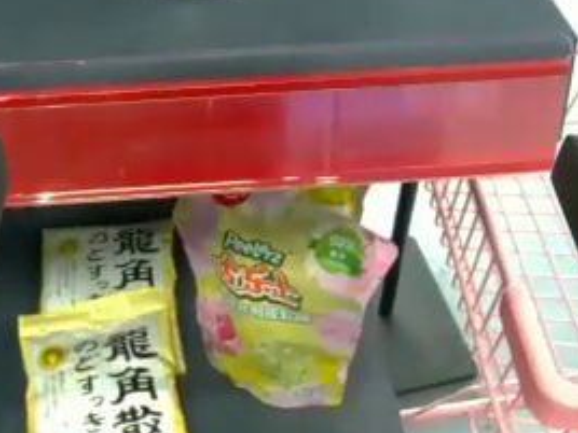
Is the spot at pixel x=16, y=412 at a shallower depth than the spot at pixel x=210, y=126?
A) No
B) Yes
A) No
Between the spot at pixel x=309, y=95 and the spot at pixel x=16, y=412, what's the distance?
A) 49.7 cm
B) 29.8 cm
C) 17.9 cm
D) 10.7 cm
A) 49.7 cm
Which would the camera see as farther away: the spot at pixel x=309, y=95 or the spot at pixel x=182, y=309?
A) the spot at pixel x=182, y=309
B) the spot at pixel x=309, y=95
A) the spot at pixel x=182, y=309
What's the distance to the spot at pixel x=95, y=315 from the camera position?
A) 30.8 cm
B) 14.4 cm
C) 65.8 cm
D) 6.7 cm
C) 65.8 cm
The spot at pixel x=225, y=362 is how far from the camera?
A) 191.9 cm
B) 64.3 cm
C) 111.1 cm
B) 64.3 cm
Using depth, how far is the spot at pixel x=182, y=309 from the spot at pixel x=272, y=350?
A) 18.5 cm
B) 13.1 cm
B) 13.1 cm
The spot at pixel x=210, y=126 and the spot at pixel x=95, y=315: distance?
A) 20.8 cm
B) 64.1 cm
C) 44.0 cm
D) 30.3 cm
C) 44.0 cm
